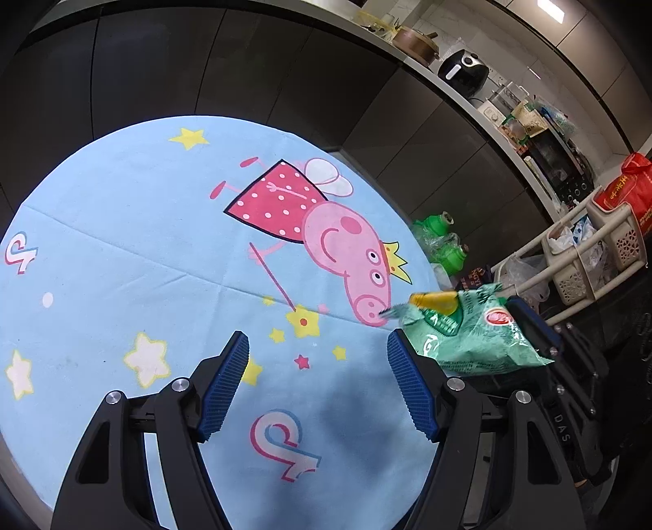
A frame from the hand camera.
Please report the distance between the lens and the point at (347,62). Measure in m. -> about 0.788 metres
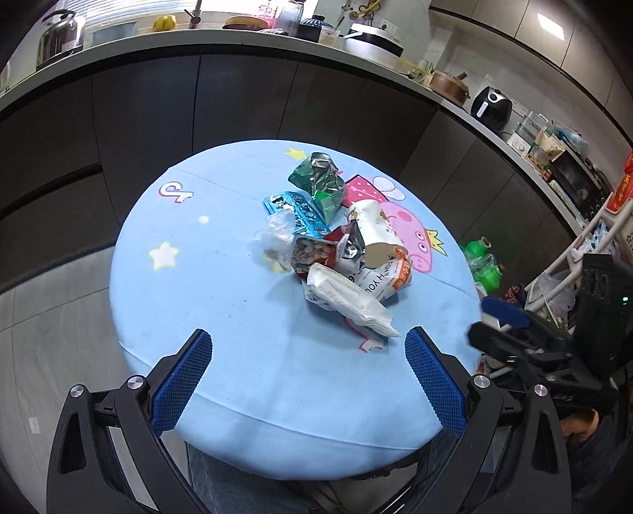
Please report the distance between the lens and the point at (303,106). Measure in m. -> about 0.799 metres
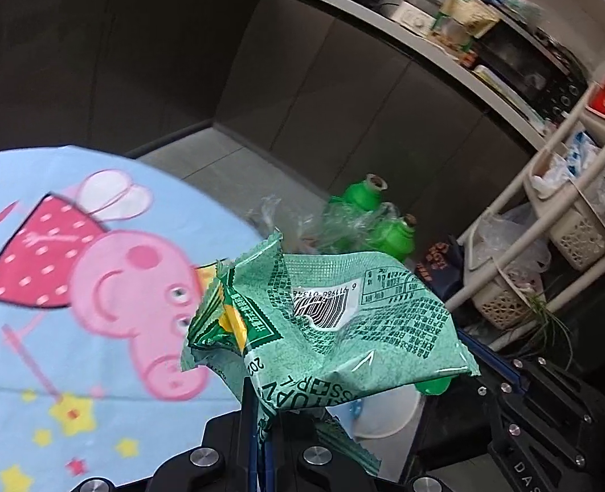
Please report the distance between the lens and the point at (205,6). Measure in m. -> about 0.937 metres
